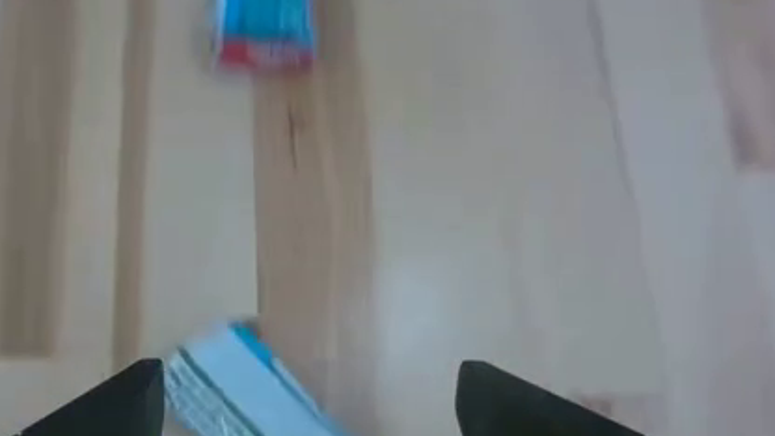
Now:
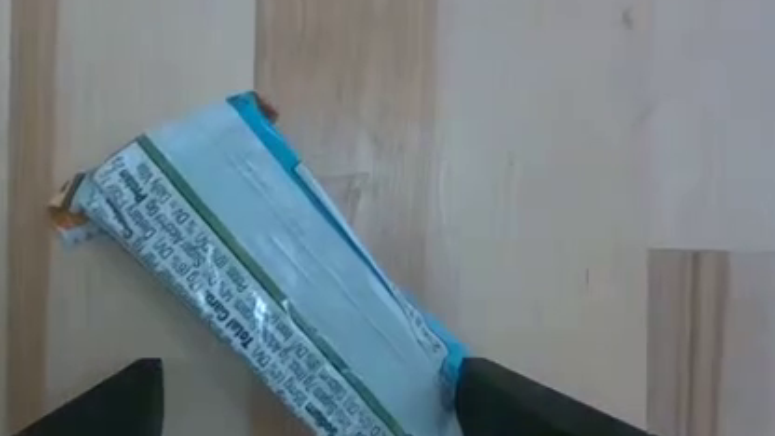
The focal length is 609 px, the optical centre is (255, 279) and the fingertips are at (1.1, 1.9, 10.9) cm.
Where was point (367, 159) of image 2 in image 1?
[334, 350]
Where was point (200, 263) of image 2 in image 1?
[216, 423]
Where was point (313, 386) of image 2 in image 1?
out of view
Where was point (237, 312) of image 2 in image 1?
out of view
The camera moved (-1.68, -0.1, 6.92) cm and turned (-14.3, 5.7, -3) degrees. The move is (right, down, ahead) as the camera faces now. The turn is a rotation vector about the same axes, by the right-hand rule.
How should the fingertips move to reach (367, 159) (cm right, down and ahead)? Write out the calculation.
Match in image 1: (334, 350)
Lens distortion: small
With the camera's turn undone = (334, 350) rotated by (14.3, -5.7, 3) degrees = (273, 200)
Shift in x = 273 - 367 = -94 px
Pixels from centre = 273 - 255 = 18 px
Depth = (focal length × move right - pixels from centre × move ahead) / shift = (609 × (-1.68) - 18 × 6.92) / (-94) = (-1023.12 - 124.56) / (-94) = -1147.68 / (-94) = 12.2 cm
Right of the camera = (x - centre x) × depth / focal length = (367 - 255) × 12.2 / 609 = 2.2 cm
Down from the camera = (y - centre y) × depth / focal length = (159 - 279) × 12.2 / 609 = -2.4 cm
From the fingertips = (right, down, depth) - fingertips = (2.2, -2.4, 12.2) - (1.1, 1.9, 10.9) = (1.1, -4.3, 1.3) cm
Would closing now pinch that exact spot? no
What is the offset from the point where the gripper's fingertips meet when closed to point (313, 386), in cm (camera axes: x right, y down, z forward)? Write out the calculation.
Match in image 1: out of view, so can't triangulate
Estimated depth ≈ 10.5 cm
Right of the camera = (x - centre x) × depth / focal length = (313 - 255) × 10.5 / 609 = 1.0 cm
Down from the camera = (y - centre y) × depth / focal length = (386 - 279) × 10.5 / 609 = 1.8 cm
From the fingertips = (right, down, depth) - fingertips = (1.0, 1.8, 10.5) - (1.1, 1.9, 10.9) = (-0.1, -0.1, -0.4) cm
Would closing now pinch that exact spot? yes
